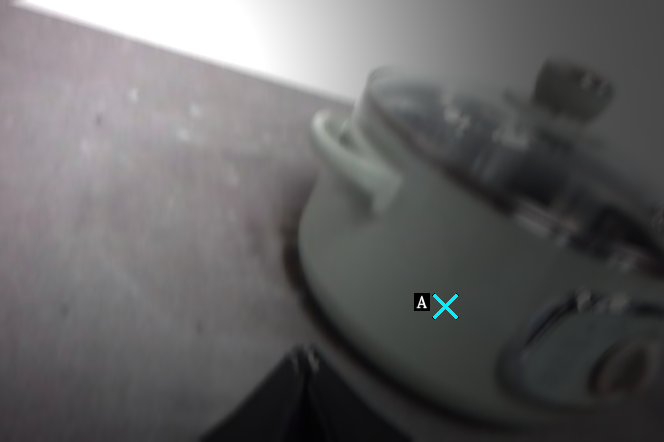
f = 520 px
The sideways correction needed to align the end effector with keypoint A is 8 centimeters right.
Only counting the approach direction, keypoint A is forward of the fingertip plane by 14 centimeters.
